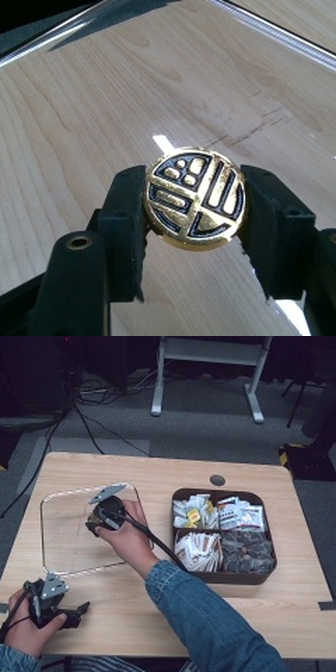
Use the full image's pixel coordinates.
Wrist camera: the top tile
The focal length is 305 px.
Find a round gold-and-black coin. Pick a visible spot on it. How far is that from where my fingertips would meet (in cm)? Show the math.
Where the fingertips would meet: pixel (189, 191), depth: about 11.2 cm
Round gold-and-black coin: pixel (196, 198), depth: about 9.1 cm
Forward = object depth - fingertip depth = 9.1 - 11.2 = -2.1 cm
Right of the fingertips: about 0.0 cm
Down from the fingertips: about 0.1 cm
Straight-line distance = sqrt(forward^2 + right^2 + down^2) = sqrt((-2.1)^2 + 0.0^2 + 0.1^2) = 2.1 cm
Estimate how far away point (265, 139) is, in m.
0.215
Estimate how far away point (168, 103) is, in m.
0.231
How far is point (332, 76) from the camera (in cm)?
24.6
